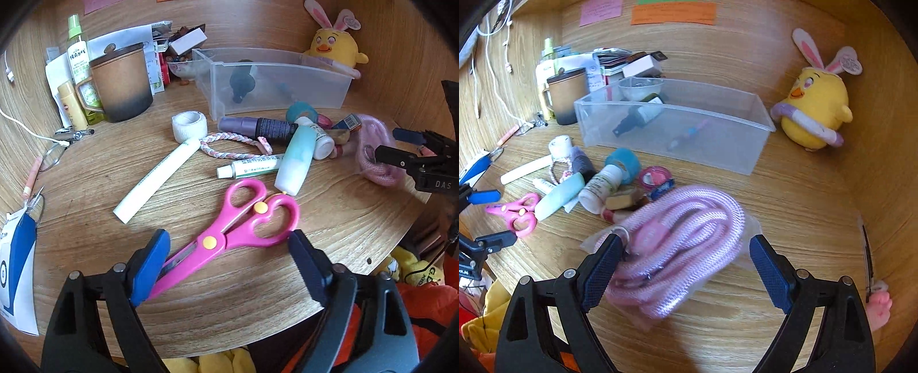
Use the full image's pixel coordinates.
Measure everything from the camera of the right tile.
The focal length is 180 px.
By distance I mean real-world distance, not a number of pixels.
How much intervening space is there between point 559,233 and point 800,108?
15.28 inches

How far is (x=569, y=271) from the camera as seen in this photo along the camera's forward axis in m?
0.06

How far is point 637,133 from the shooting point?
21.2cm

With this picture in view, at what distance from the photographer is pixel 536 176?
19.3 centimetres

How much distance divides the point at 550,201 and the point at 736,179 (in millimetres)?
213

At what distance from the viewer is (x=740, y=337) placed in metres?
0.09

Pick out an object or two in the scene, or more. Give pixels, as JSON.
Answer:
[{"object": "bagged pink cord", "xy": [677, 247]}, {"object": "clear bin", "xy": [677, 129]}]

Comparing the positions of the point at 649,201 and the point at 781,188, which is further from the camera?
the point at 781,188

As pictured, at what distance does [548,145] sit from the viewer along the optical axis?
24.9cm

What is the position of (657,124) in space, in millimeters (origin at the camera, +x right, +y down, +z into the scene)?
(-32, -78, 196)

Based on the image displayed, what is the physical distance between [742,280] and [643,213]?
9.7 centimetres

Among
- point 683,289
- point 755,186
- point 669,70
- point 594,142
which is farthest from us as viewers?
point 669,70

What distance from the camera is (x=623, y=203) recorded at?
147 millimetres

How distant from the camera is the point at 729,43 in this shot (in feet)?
0.94

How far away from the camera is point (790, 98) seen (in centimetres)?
26.6

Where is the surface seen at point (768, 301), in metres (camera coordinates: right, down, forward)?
(0.068, 0.091, 0.113)

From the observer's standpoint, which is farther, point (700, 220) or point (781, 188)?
point (781, 188)

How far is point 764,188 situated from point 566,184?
225 millimetres
